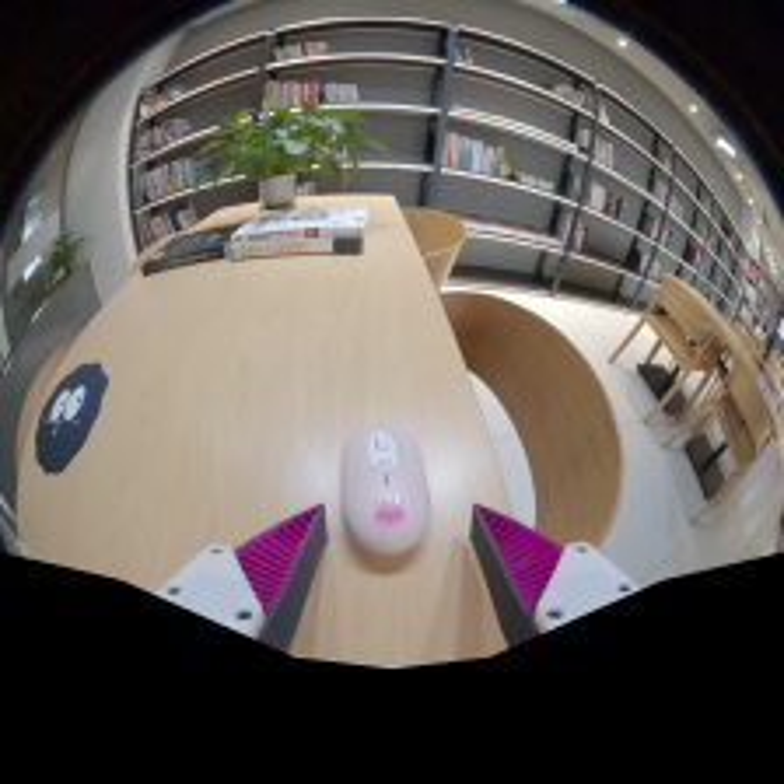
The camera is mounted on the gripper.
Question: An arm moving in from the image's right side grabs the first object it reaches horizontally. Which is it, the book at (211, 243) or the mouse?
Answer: the mouse

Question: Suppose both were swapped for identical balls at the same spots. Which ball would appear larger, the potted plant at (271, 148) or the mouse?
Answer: the mouse

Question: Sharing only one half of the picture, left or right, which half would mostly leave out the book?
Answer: right

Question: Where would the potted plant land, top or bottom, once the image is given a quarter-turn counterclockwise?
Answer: bottom

